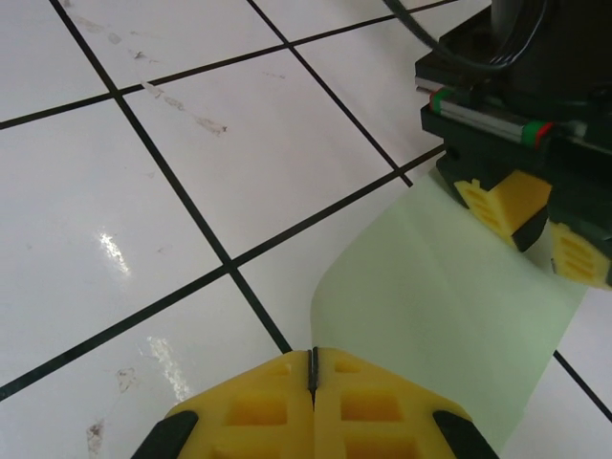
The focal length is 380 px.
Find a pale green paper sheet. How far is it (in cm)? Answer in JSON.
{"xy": [427, 296], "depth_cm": 16.1}
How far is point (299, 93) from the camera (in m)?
0.202
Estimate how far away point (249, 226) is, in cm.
15.9
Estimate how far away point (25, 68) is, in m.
0.168
